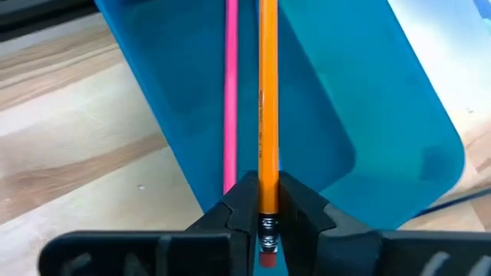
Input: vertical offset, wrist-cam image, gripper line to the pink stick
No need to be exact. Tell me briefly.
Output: I'd say 3 cm up.
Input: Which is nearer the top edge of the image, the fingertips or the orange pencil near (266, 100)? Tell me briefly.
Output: The orange pencil near (266, 100) is closer to the top edge than the fingertips.
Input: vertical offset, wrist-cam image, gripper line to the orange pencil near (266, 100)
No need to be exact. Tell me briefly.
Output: I'd say 4 cm up.
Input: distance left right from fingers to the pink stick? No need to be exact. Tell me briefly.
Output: It comes to 2 cm left.
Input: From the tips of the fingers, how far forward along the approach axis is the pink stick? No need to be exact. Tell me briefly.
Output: 7 cm or so.
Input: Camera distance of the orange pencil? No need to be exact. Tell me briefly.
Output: Somewhere near 9 cm.
